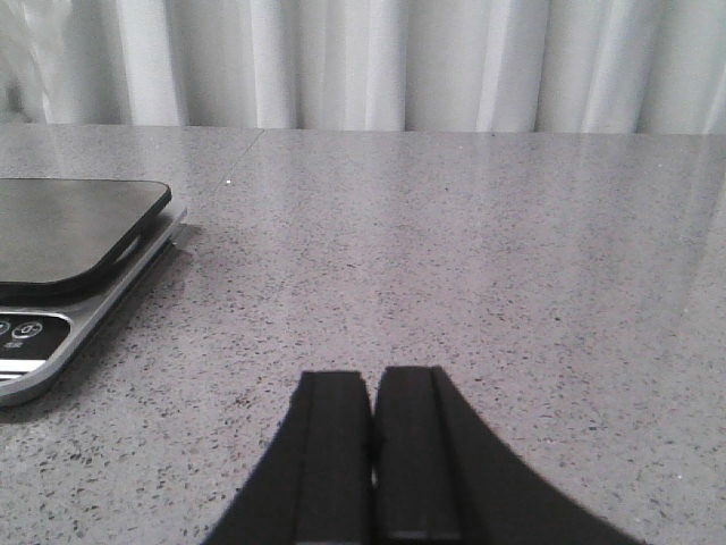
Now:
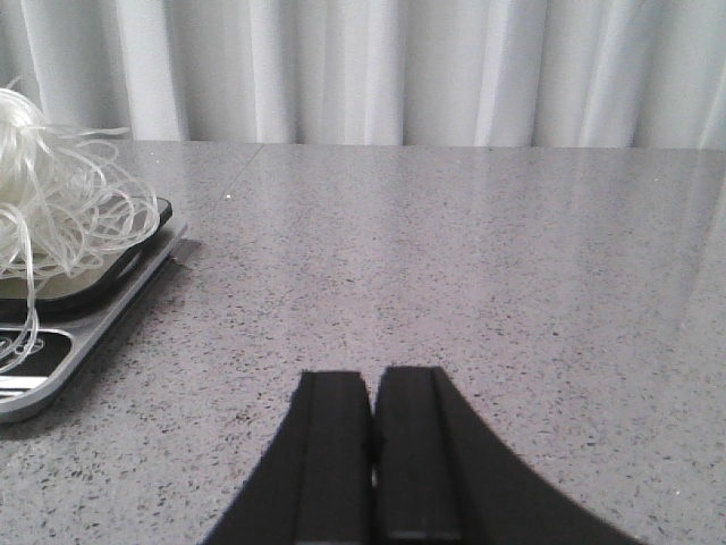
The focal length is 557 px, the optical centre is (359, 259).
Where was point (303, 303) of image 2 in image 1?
[303, 288]
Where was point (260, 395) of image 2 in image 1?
[260, 379]
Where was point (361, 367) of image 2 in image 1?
[361, 352]
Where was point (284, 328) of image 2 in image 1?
[284, 313]
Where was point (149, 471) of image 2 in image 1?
[148, 454]
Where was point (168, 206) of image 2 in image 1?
[167, 190]
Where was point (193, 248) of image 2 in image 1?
[192, 233]
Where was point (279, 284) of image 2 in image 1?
[279, 269]
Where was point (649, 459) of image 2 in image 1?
[651, 443]
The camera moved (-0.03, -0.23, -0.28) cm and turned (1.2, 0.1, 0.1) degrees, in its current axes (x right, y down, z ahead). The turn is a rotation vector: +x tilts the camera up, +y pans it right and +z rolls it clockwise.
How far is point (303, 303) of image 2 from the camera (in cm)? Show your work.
In image 1: (303, 288)
Lens distortion: small
Without the rotation = (303, 288) rotated by (-1.2, -0.1, -0.1) degrees = (302, 300)
Disparity in y = 300 − 303 = -3 px, too small to triangulate
Depth ≈ 33.4 cm
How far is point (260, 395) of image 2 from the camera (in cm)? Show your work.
In image 1: (260, 379)
Lens distortion: small
Without the rotation = (260, 379) rotated by (-1.2, -0.1, -0.1) degrees = (259, 391)
Disparity in y = 391 − 395 = -4 px, too small to triangulate
Depth ≈ 25.8 cm
